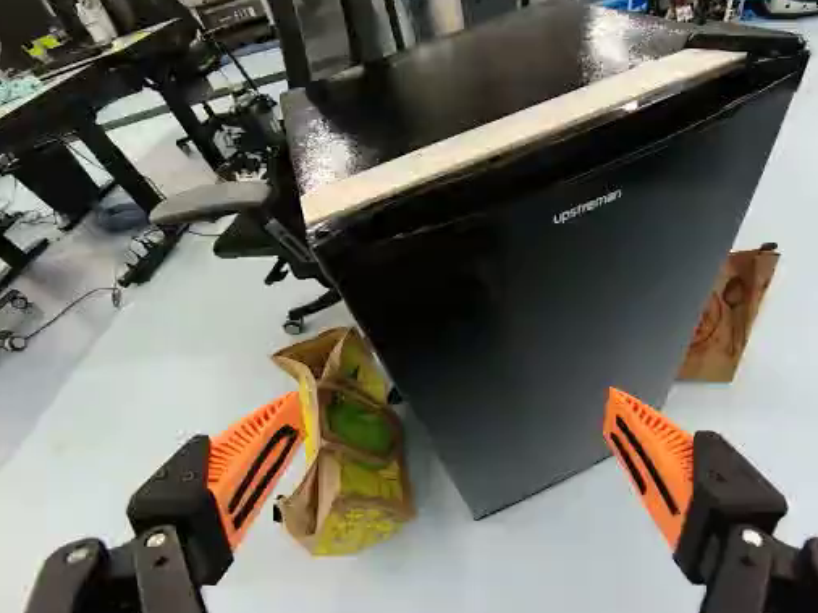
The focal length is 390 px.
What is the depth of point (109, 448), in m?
1.227
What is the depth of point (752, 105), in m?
0.342
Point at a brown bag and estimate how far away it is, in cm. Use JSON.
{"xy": [729, 314], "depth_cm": 89.8}
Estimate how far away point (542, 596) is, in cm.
76.0
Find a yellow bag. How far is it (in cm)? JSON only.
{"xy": [358, 471], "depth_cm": 83.0}
